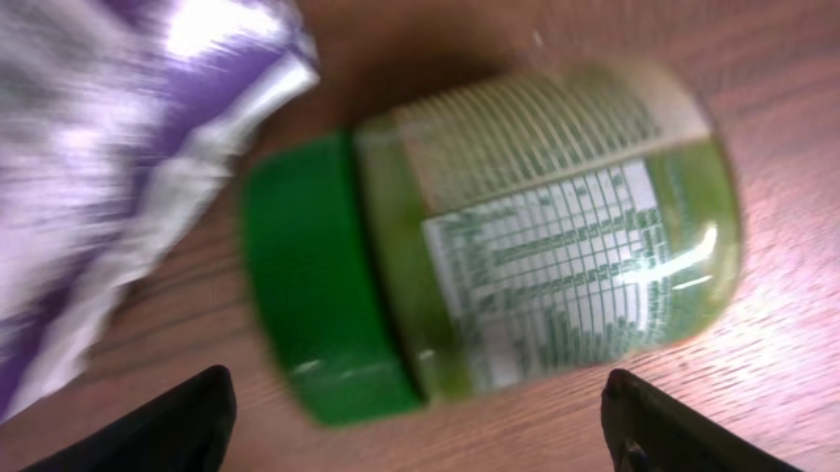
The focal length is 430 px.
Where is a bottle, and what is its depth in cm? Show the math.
Pixel: (494, 235)
Endpoints: (255, 296), (729, 174)
Apparent span = sqrt((729 - 255)^2 + (296 - 174)^2) = 489 px
Actual span ≈ 8.3 cm
Distance = focal length * actual span / apparent span = 430 * 8.3 / 489 = 7.3 cm
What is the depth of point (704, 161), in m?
0.068
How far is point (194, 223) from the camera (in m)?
0.136
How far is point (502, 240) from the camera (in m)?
0.069
